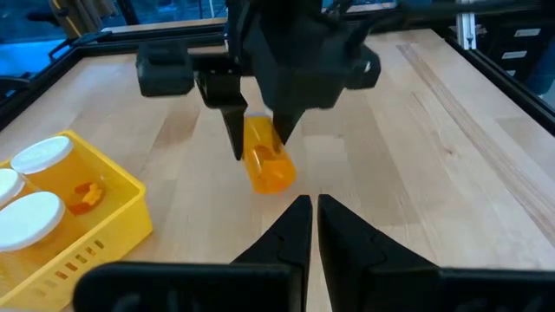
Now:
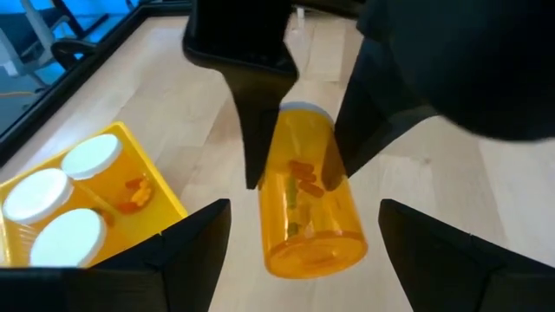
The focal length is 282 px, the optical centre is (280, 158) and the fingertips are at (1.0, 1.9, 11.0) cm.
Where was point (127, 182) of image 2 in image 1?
[77, 187]
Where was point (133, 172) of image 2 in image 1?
[83, 175]
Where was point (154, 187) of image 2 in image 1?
[105, 187]
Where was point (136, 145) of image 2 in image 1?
[88, 145]
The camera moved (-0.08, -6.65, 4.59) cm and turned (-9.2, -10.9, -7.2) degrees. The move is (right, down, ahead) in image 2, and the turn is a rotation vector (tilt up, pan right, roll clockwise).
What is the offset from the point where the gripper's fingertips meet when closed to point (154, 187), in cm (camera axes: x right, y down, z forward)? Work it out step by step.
Same point in image 1: (105, 187)
Lens distortion: small
With the camera's turn undone = (105, 187) rotated by (9.2, 10.9, 7.2) degrees = (173, 124)
Disparity in y = 124 − 187 = -63 px
Pixels from centre = 124 − 158 = -34 px
Depth = (focal length × move down − pixels from centre × move ahead) ÷ disparity = (282 × (-6.65) − (-34) × 4.59) ÷ (-63) = (-1875.3 − (-156.06)) ÷ (-63) = -1719.24 ÷ (-63) = 27.3 cm
Right of the camera = (x − centre x) × depth ÷ focal length = (154 − 280) × 27.3 ÷ 282 = -12.2 cm
Down from the camera = (y − centre y) × depth ÷ focal length = (187 − 158) × 27.3 ÷ 282 = 2.8 cm
Offset = (right, down, depth) − fingertips = (-12.2, 2.8, 27.3) − (1.0, 1.9, 11.0) = (-13.2, 0.9, 16.3) cm
Would closing now pinch that exact spot? no
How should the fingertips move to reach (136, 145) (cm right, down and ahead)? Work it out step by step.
Same point in image 1: (88, 145)
Lens distortion: small
With the camera's turn undone = (88, 145) rotated by (9.2, 10.9, 7.2) degrees = (160, 83)
Disparity in y = 83 − 145 = -62 px
Pixels from centre = 83 − 158 = -75 px
Depth = (focal length × move down − pixels from centre × move ahead) ÷ disparity = (282 × (-6.65) − (-75) × 4.59) ÷ (-62) = (-1875.3 − (-344.25)) ÷ (-62) = -1531.05 ÷ (-62) = 24.7 cm
Right of the camera = (x − centre x) × depth ÷ focal length = (136 − 280) × 24.7 ÷ 282 = -12.6 cm
Down from the camera = (y − centre y) × depth ÷ focal length = (145 − 158) × 24.7 ÷ 282 = -1.1 cm
Offset = (right, down, depth) − fingertips = (-12.6, -1.1, 24.7) − (1.0, 1.9, 11.0) = (-13.6, -3.0, 13.7) cm
Would closing now pinch that exact spot? no
